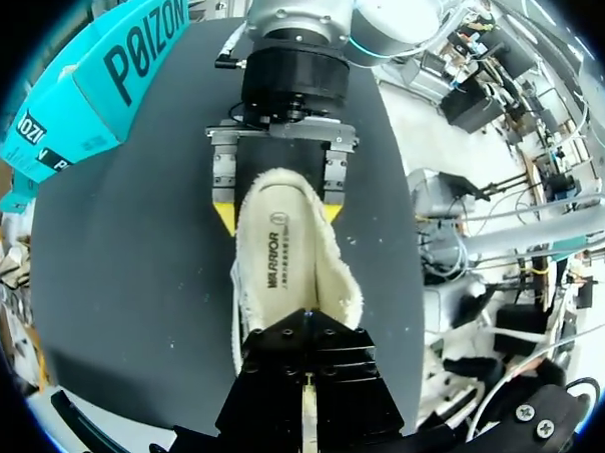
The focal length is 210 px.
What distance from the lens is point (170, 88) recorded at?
229mm

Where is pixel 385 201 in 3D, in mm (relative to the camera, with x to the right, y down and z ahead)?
(111, -34, 269)

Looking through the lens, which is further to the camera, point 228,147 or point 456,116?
point 456,116

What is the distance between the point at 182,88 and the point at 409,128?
1.612 metres

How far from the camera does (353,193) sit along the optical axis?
25.9 cm

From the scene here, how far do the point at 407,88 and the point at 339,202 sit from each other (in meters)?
1.835

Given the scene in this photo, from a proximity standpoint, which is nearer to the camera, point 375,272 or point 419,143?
point 375,272

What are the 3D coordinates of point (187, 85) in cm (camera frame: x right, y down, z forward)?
(-17.7, -21.9, 23.7)

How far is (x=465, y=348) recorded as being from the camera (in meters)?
1.123

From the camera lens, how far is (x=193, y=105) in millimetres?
233

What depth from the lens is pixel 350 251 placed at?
24.1 centimetres

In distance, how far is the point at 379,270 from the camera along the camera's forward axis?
0.807 feet

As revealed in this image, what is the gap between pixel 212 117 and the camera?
236 mm

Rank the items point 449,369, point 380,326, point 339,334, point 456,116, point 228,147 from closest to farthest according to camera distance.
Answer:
point 339,334 < point 228,147 < point 380,326 < point 449,369 < point 456,116

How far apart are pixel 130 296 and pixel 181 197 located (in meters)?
0.130

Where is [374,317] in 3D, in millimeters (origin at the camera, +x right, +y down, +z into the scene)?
(87, 111, 232)

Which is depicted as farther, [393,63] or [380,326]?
[393,63]

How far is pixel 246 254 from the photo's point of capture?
0.581 ft

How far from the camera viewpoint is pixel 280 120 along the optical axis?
160 millimetres

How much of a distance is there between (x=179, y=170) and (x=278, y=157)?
121mm

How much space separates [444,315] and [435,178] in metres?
0.657

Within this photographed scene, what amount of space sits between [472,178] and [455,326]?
4.965 feet

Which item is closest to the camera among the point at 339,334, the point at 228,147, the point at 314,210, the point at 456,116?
the point at 339,334
